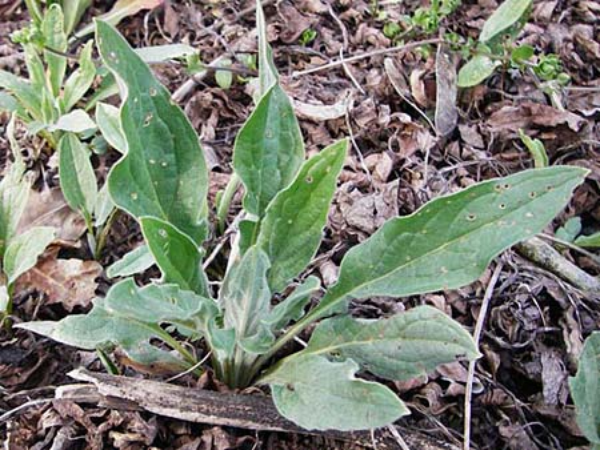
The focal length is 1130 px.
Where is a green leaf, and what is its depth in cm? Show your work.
Position in the image: (452, 236)
Endpoints: (311, 313), (586, 172)
Span in pixels = √((586 - 311)² + (313 - 172)²) = 309 px
Actual span ≈ 14.3 cm
Distance from the camera = focal length · actual span / span in pixels = 1130 · 14.3 / 309 = 52.3 cm
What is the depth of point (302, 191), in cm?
53.9
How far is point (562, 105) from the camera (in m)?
0.714
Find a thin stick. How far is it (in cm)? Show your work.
Position in the image: (367, 55)
Endpoints: (292, 75), (442, 39)
Span in pixels = √((442 - 292)² + (75 - 39)²) = 154 px
Actual span ≈ 9.9 cm
Distance from the camera = focal length · actual span / span in pixels = 1130 · 9.9 / 154 = 72.6 cm
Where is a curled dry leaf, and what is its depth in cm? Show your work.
Position in the image: (63, 280)
Endpoints: (19, 277), (96, 284)
Span in pixels = √((96 - 19)² + (284 - 277)²) = 77 px
Actual span ≈ 4.4 cm
Distance from the camera = focal length · actual span / span in pixels = 1130 · 4.4 / 77 = 64.6 cm
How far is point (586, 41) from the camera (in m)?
0.762
